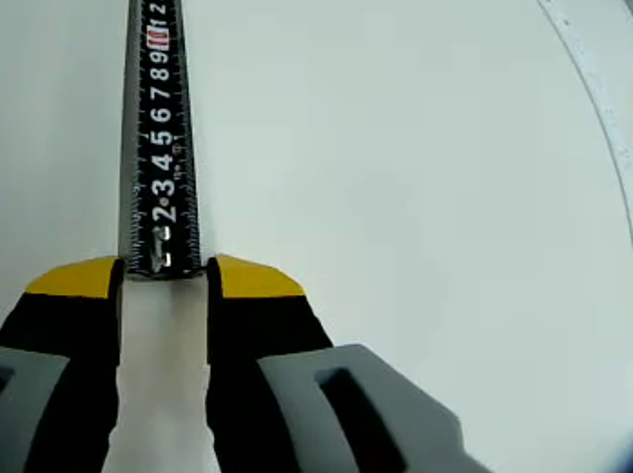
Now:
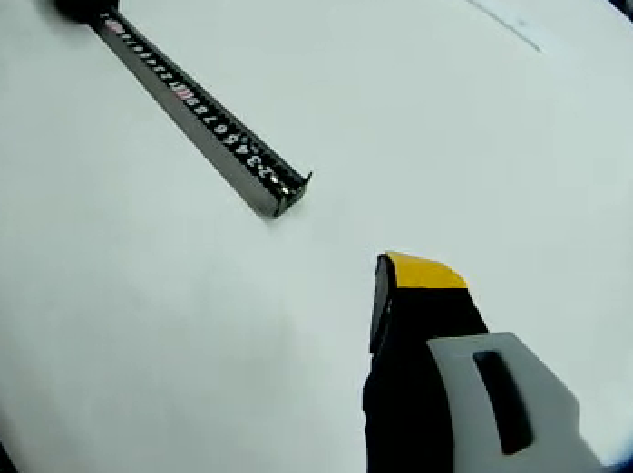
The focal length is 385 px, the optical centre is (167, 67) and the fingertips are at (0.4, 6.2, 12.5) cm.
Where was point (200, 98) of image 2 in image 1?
[172, 55]
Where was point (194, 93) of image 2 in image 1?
[172, 46]
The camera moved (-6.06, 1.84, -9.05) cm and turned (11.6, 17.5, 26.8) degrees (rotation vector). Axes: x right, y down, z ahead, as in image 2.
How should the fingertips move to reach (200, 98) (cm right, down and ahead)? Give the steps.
Same point in image 1: (172, 55)
Lens distortion: small
Corrected for the turn = (172, 55) rotated by (-11.6, -17.5, -26.8) degrees = (67, 160)
Parallax in x = 67 - 200 = -133 px
Pixels from centre = 67 - 167 = -100 px
Depth = (focal length * move right - pixels from centre * move ahead) / parallax = (385 * (-6.06) - (-100) * (-9.05)) / (-133) = (-2333.1 - 905) / (-133) = -3238.1 / (-133) = 24.3 cm
Right of the camera = (x - centre x) * depth / focal length = (200 - 167) * 24.3 / 385 = 2.1 cm
Down from the camera = (y - centre y) * depth / focal length = (98 - 67) * 24.3 / 385 = 2.0 cm
From the fingertips = (right, down, depth) - fingertips = (2.1, 2.0, 24.3) - (0.4, 6.2, 12.5) = (1.7, -4.2, 11.8) cm
Between the fingers? no
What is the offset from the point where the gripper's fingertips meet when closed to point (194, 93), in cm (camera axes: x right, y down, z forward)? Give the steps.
Same point in image 1: (172, 46)
Lens distortion: small
Corrected for the turn = (172, 46) rotated by (-11.6, -17.5, -26.8) degrees = (63, 151)
Parallax in x = 63 - 194 = -131 px
Pixels from centre = 63 - 167 = -104 px
Depth = (focal length * move right - pixels from centre * move ahead) / parallax = (385 * (-6.06) - (-104) * (-9.05)) / (-131) = (-2333.1 - 941.2) / (-131) = -3274.3 / (-131) = 25.0 cm
Right of the camera = (x - centre x) * depth / focal length = (194 - 167) * 25.0 / 385 = 1.8 cm
Down from the camera = (y - centre y) * depth / focal length = (93 - 67) * 25.0 / 385 = 1.7 cm
From the fingertips = (right, down, depth) - fingertips = (1.8, 1.7, 25.0) - (0.4, 6.2, 12.5) = (1.4, -4.5, 12.5) cm
Between the fingers? no
